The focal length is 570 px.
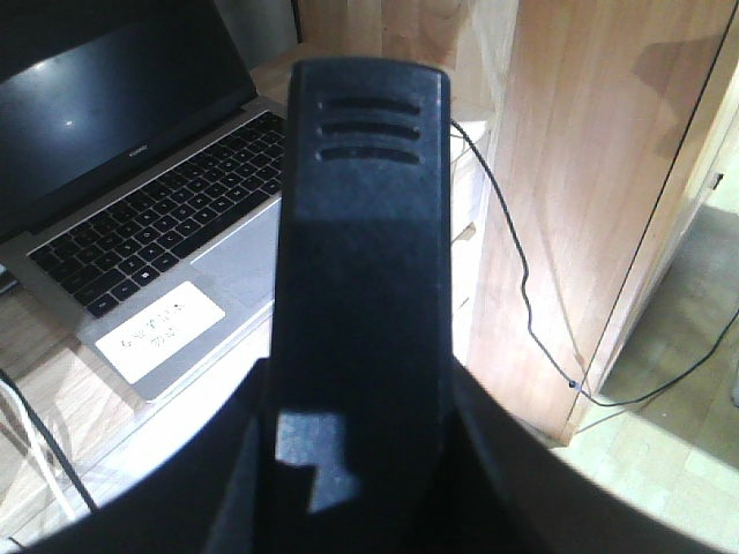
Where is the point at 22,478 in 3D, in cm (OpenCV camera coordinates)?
(-21.4, 14.7, 37.2)

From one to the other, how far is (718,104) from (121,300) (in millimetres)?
616

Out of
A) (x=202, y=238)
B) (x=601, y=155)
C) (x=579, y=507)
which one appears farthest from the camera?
(x=601, y=155)

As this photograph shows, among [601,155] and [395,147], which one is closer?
[395,147]

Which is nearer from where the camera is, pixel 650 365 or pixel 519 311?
pixel 519 311

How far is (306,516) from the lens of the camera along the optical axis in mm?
65

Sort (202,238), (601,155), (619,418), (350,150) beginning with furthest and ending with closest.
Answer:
(619,418), (601,155), (202,238), (350,150)

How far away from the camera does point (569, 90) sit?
696 mm

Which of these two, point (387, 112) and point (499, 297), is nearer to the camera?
point (387, 112)

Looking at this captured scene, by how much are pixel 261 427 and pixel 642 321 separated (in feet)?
4.80

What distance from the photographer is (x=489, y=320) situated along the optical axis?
1087 mm

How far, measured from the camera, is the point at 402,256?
0.10 m

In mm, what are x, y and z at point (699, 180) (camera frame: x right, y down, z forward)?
(461, -95, 761)

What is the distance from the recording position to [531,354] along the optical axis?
1.08 m

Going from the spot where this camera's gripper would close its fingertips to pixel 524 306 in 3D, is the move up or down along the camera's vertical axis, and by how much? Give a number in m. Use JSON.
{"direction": "down", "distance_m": 0.065}

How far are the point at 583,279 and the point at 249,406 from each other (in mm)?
867

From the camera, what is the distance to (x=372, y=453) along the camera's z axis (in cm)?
8.2

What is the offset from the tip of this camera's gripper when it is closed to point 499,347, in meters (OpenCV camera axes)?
(0.289, 0.159, 1.003)

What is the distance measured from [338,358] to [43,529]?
0.40 meters

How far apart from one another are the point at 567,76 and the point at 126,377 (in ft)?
1.92

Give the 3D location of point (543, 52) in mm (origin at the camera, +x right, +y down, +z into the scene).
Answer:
(230, -242, 690)

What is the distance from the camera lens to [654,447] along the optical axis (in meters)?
1.16

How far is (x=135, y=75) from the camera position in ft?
1.83

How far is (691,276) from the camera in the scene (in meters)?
1.45

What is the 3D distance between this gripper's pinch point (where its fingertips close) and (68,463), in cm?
33.9

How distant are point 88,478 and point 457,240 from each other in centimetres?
48.6

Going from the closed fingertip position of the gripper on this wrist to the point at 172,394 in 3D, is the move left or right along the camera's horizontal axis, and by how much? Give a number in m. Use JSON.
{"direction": "left", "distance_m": 0.133}
